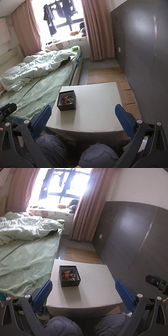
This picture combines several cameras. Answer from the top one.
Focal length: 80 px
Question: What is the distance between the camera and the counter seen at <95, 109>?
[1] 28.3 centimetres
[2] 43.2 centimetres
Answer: [2] 43.2 centimetres

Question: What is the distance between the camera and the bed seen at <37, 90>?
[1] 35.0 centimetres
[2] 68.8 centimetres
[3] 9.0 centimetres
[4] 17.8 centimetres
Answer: [2] 68.8 centimetres

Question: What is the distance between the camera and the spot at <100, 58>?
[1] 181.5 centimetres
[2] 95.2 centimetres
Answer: [1] 181.5 centimetres

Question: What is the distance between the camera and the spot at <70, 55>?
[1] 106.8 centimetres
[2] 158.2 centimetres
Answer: [1] 106.8 centimetres

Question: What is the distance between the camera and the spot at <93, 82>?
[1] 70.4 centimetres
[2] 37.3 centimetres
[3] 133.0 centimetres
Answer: [3] 133.0 centimetres

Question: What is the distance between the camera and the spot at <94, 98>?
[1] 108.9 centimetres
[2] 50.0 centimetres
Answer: [2] 50.0 centimetres

